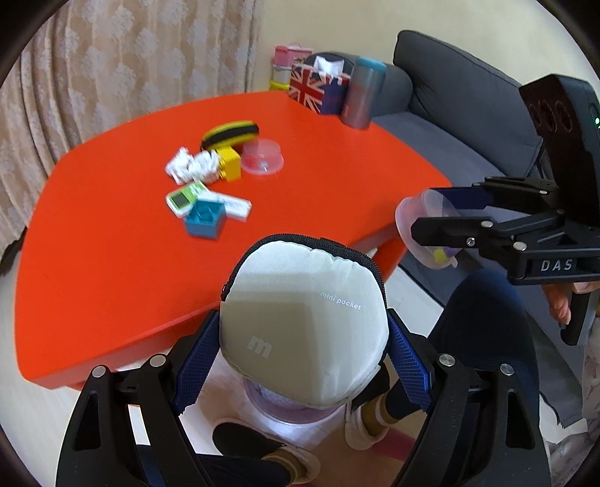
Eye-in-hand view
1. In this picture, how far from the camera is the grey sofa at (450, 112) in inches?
around 27.5in
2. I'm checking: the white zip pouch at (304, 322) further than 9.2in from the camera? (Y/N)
N
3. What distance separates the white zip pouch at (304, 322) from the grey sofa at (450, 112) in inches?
around 42.6in
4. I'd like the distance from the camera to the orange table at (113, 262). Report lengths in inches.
around 6.8in
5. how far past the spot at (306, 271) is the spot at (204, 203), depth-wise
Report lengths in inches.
around 4.0in
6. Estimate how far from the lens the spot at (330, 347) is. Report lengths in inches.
around 3.8in
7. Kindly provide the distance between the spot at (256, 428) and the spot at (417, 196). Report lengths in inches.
around 24.0in
